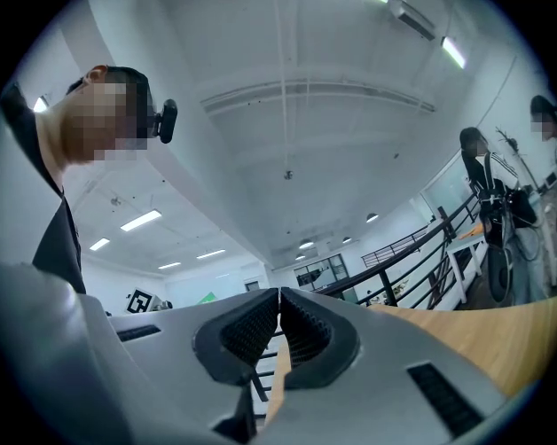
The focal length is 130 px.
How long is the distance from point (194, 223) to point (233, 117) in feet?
11.421

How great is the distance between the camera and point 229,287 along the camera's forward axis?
17.722ft

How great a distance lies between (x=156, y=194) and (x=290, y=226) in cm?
479.3

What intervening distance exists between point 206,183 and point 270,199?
8.833 feet

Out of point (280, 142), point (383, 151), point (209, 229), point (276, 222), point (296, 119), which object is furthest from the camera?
point (276, 222)

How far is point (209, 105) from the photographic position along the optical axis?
137.1 cm

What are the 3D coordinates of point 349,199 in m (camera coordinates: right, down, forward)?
(2.988, -0.949, 5.184)

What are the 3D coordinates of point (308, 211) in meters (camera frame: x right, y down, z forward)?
(1.167, -0.436, 5.176)

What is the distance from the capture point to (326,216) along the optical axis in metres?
5.923

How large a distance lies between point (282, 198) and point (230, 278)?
14.073 feet

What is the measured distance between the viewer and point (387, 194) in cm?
492.5

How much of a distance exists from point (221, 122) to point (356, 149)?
3268 millimetres

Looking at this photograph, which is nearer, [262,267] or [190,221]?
[190,221]

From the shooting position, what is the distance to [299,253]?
7.109 metres

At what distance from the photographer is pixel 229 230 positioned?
211.2 cm

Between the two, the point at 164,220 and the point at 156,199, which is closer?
the point at 156,199

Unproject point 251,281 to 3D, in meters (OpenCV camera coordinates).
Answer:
(-1.191, 2.596, 5.558)

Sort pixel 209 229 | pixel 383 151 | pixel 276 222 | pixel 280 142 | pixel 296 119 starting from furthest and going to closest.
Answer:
1. pixel 276 222
2. pixel 209 229
3. pixel 383 151
4. pixel 280 142
5. pixel 296 119

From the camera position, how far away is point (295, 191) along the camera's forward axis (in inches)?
154.27

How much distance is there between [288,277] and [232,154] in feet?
21.497

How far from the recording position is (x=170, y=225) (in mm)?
3644

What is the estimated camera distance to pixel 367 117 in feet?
7.169

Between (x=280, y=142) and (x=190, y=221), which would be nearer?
(x=280, y=142)
